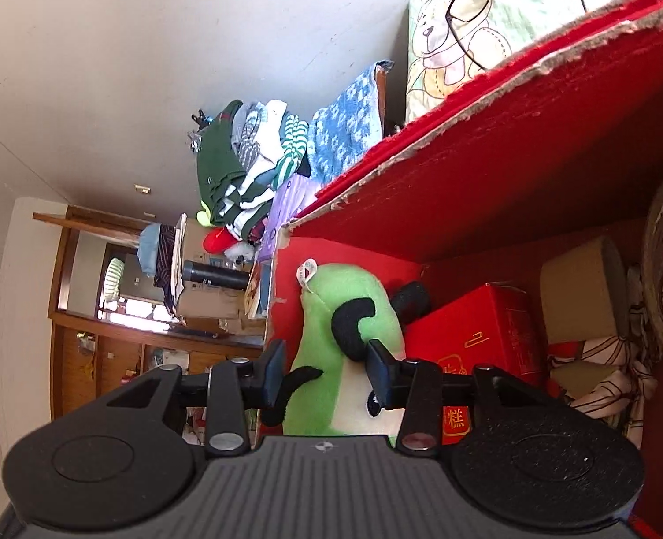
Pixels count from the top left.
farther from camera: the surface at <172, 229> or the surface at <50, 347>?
surface at <50, 347>
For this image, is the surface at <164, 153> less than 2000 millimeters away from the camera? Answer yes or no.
Yes.
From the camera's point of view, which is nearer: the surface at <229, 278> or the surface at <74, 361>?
surface at <229, 278>
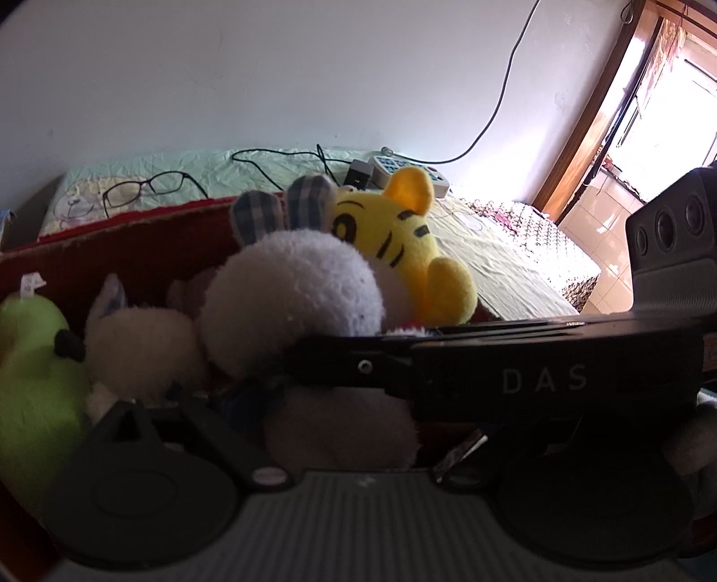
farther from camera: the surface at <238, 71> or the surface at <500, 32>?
surface at <500, 32>
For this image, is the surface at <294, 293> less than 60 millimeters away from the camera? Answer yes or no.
No.
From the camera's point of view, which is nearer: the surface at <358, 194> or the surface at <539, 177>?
surface at <358, 194>
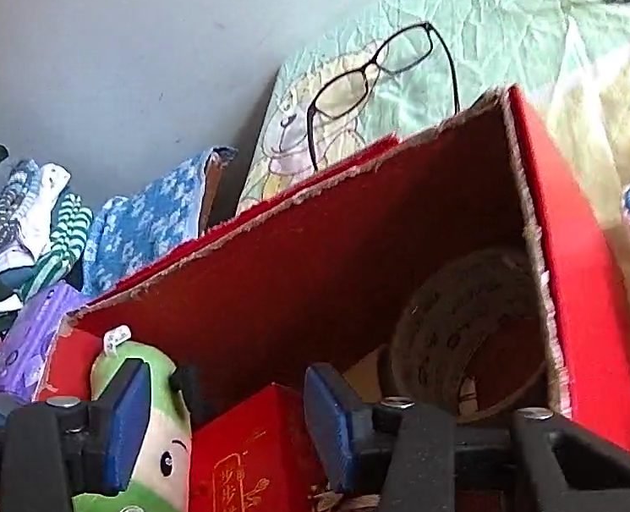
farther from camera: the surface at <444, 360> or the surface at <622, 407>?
surface at <444, 360>
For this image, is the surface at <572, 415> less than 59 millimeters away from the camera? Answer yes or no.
No.
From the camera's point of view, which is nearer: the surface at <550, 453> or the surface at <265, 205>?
surface at <550, 453>
